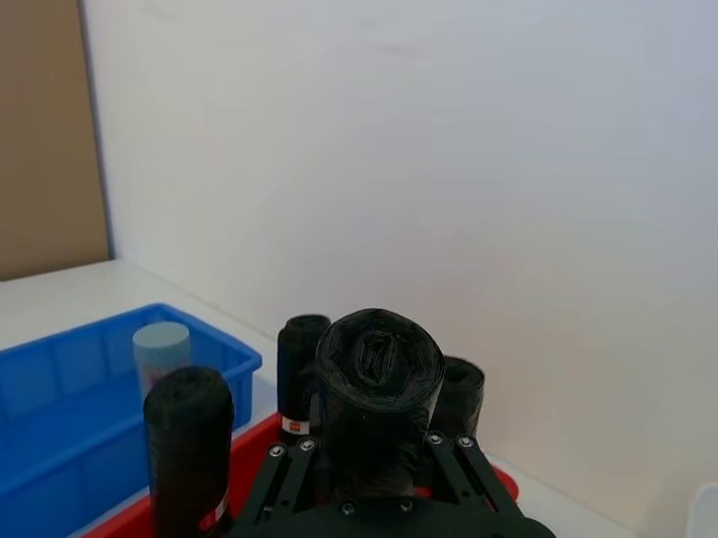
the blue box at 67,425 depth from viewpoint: 40.7 cm
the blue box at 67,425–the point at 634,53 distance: 54.4 cm
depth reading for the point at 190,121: 58.4 cm
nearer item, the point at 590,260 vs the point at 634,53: the point at 634,53
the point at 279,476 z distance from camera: 13.5 cm
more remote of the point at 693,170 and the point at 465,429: the point at 693,170
